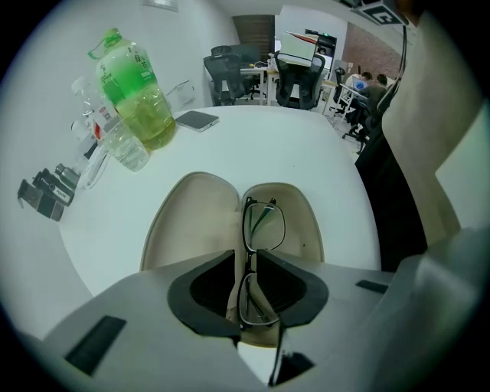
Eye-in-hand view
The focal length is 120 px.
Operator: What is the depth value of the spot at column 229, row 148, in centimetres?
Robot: 22 centimetres
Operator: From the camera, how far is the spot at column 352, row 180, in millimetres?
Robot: 172 millimetres
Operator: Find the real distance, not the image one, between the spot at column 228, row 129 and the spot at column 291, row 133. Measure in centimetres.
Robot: 15 centimetres
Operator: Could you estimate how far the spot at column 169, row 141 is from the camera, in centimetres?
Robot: 25 centimetres
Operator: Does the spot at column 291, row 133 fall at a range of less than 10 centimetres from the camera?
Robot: no
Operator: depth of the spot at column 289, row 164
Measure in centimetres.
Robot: 19 centimetres
